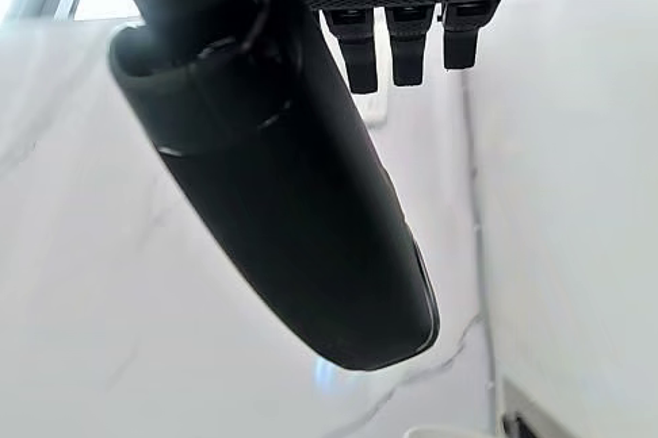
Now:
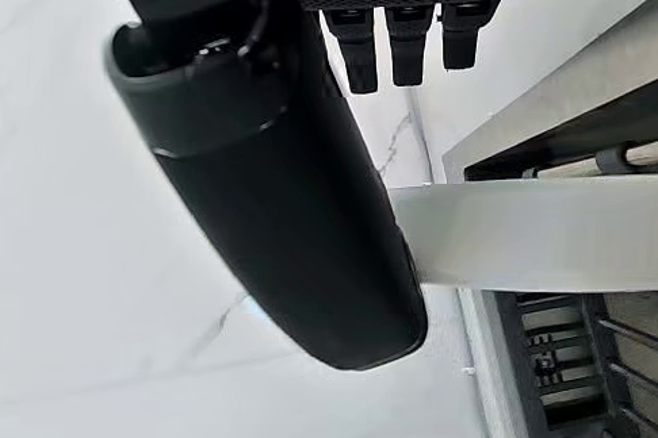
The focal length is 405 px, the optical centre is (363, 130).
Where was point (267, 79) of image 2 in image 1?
on the gripper
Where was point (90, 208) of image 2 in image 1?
[220, 342]
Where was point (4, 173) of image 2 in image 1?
[169, 299]
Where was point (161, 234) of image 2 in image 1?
[266, 378]
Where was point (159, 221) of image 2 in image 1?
[266, 365]
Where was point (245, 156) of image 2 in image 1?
on the gripper
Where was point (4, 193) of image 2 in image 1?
[166, 315]
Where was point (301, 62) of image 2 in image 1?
on the gripper
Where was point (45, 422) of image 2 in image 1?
out of view
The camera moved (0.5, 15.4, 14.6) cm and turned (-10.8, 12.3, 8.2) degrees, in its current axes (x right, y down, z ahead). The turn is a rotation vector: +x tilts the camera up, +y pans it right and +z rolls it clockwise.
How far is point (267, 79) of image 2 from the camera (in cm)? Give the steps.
Same point in image 1: it moves with the camera, so can't triangulate
Estimated depth ~ 5.4 cm
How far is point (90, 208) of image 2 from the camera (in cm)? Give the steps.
Same point in image 1: (220, 342)
Lens distortion: small
With the camera's turn undone = (220, 342) rotated by (10.8, -12.3, -8.2) degrees = (158, 291)
Disparity in y = 291 - 208 = 83 px
Pixels from centre = 291 - 130 = 161 px
Depth = (focal length * move down - pixels from centre * move ahead) / disparity = (405 * 15.4 - 161 * 14.6) / 83 = (6237 - 2350.6) / 83 = 3886.4 / 83 = 46.8 cm
